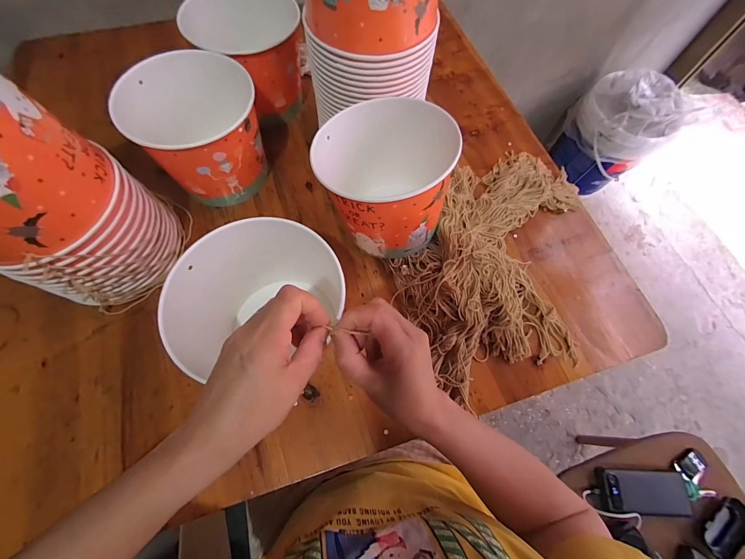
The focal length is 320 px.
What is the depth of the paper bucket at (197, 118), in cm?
44.6
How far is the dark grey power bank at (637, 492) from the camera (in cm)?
60.2
